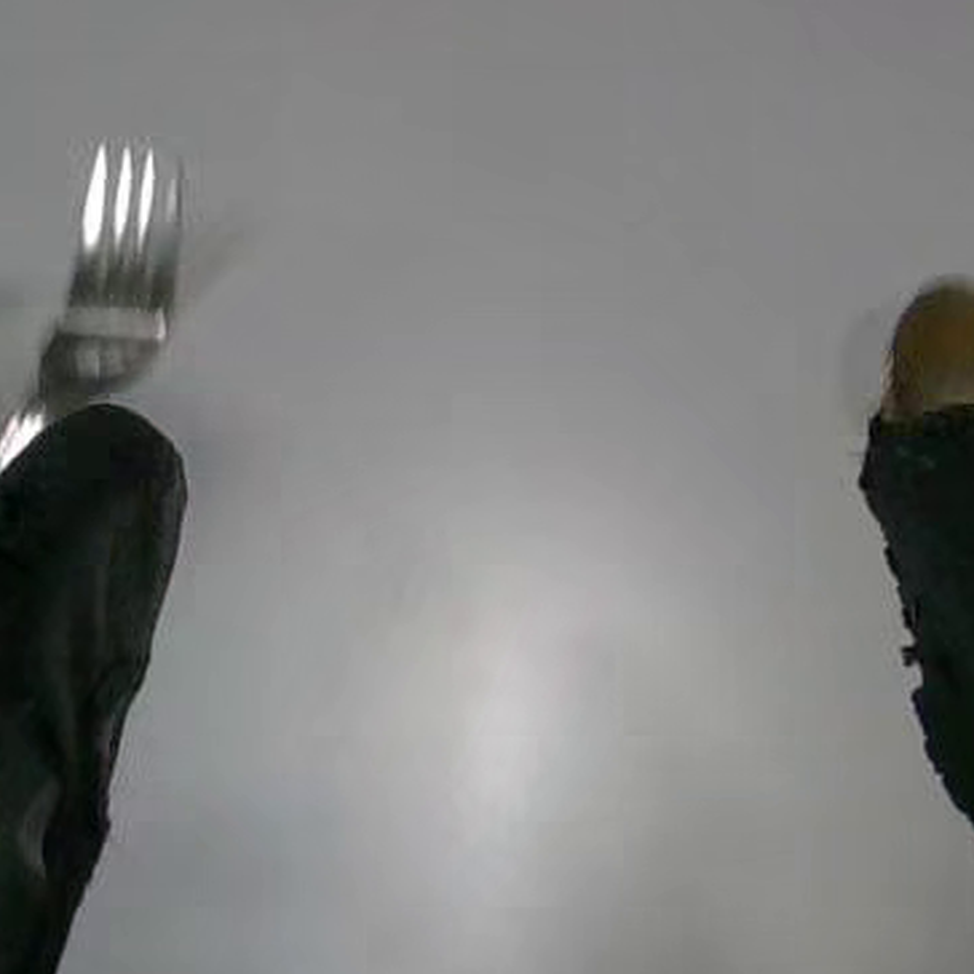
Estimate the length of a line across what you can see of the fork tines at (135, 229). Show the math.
True span ≈ 2.2 cm
Opposite edges: (85, 222), (180, 236)
Span in pixels = √((180 - 85)² + (236 - 222)²) = 96 px
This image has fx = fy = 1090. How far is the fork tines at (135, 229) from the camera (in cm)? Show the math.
Distance = focal length · true span / span in pixels = 1090 · 2.2 / 96 = 25.0 cm
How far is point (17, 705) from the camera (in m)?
0.070
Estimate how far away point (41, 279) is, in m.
0.251
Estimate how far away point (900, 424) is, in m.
0.102
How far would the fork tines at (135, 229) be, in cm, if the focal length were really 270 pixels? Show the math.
Distance = focal length · true span / span in pixels = 270 · 2.2 / 96 = 6.2 cm
